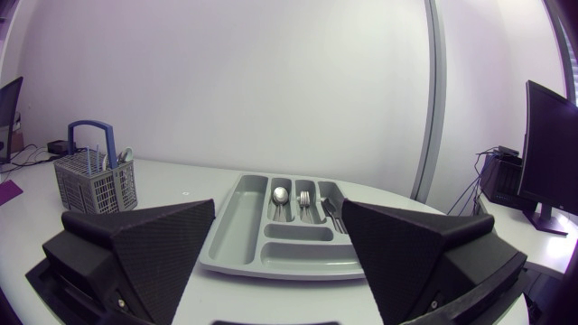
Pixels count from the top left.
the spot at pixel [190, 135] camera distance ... 0.776m
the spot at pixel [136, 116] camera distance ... 0.747m
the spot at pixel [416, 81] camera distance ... 0.753m
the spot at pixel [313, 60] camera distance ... 0.728m
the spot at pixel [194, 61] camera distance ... 0.710m
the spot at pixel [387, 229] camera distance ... 0.061m
